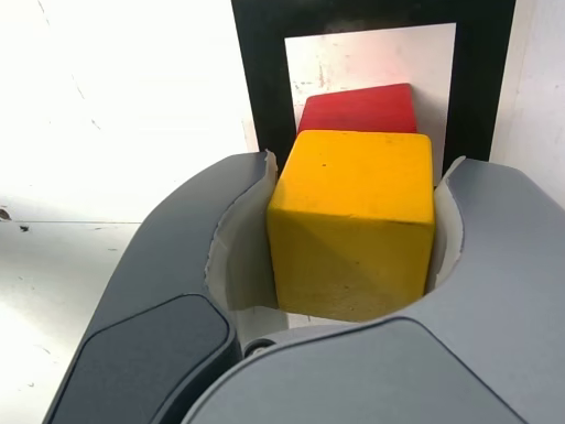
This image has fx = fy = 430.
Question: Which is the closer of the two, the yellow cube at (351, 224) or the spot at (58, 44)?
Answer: I'd say the yellow cube at (351, 224).

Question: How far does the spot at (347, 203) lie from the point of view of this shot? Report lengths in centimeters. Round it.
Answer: Looks like 10 centimetres.

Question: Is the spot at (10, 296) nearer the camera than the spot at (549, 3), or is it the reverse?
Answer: That would be the spot at (549, 3).

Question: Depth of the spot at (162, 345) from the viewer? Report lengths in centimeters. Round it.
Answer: Somewhere near 7 centimetres.

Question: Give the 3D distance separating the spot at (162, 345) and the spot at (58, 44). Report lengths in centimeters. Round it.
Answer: My estimate is 16 centimetres.

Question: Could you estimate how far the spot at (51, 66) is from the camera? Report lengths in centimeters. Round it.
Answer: I'd say 18 centimetres.

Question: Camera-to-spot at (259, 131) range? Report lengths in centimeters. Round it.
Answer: Estimated at 19 centimetres.

